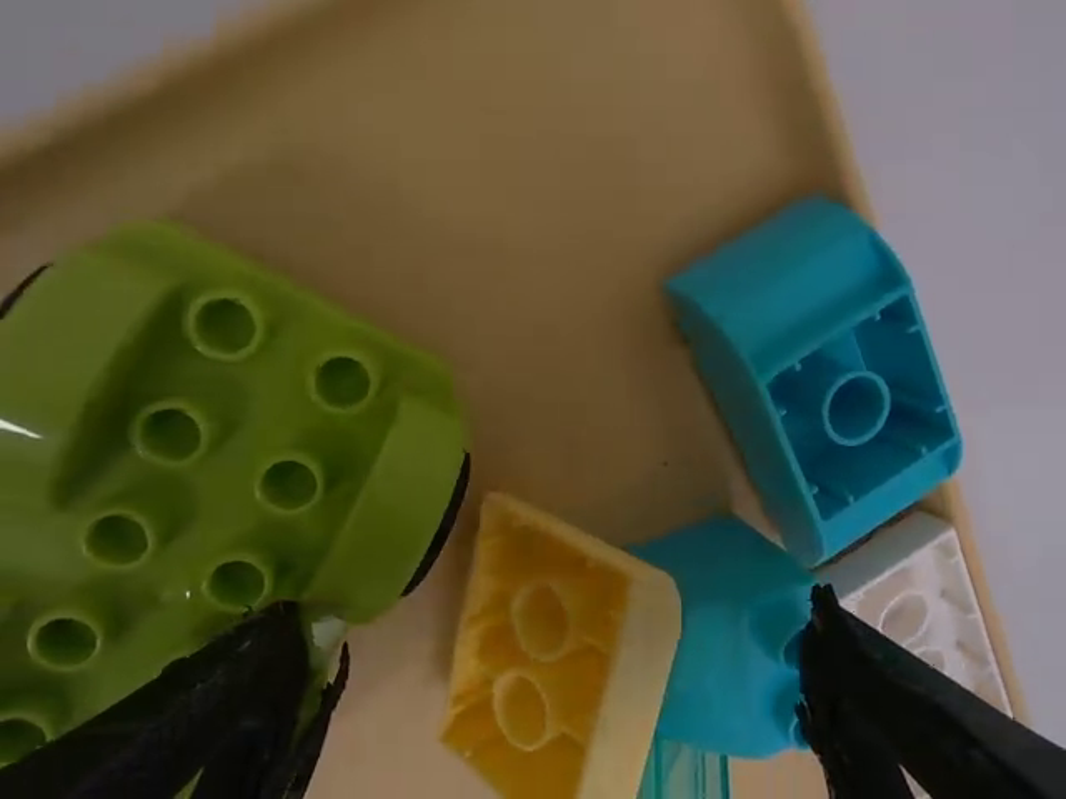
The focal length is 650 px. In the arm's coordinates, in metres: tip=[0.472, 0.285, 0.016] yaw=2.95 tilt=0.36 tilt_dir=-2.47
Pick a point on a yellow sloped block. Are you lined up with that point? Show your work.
Yellow sloped block: at (558, 640)
Where the gripper would land: (531, 600)
Gap right in the picture: about 0.004 m
Gap up in the picture: about -0.005 m
Picture right, in the arm's axes = (cos(yaw), sin(yaw)) = (cos(2.95), sin(2.95)) = (-0.982, 0.190)
Picture up, in the arm's axes = (-sin(yaw), cos(yaw)) = (-0.190, -0.982)
Move = gap right * picture right + gap up * picture up = 0.004 * (-0.982, 0.190) + (-0.005) * (-0.190, -0.982) = (-0.003, 0.006) m
Target = tip + move = (0.472, 0.285) + (-0.003, 0.006) = (0.469, 0.291) m
Distance to move = sqrt((-0.003)^2 + 0.006^2) = 0.007 m
Lined up (within 0.02 m)? 0.007 < 0.02, so yes
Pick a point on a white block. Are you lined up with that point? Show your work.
White block: at (925, 608)
Where the gripper would land: (531, 600)
Gap right in the picture: about 0.089 m
Gap up in the picture: about -0.017 m
Picture right, in the arm's axes = (cos(yaw), sin(yaw)) = (cos(2.95), sin(2.95)) = (-0.982, 0.190)
Picture up, in the arm's axes = (-sin(yaw), cos(yaw)) = (-0.190, -0.982)
Move = gap right * picture right + gap up * picture up = 0.089 * (-0.982, 0.190) + (-0.017) * (-0.190, -0.982) = (-0.084, 0.034) m
Target = tip + move = (0.472, 0.285) + (-0.084, 0.034) = (0.388, 0.319) m
Distance to move = sqrt((-0.084)^2 + 0.034^2) = 0.091 m
Lined up (within 0.02 m)? 0.091 >= 0.02, so no
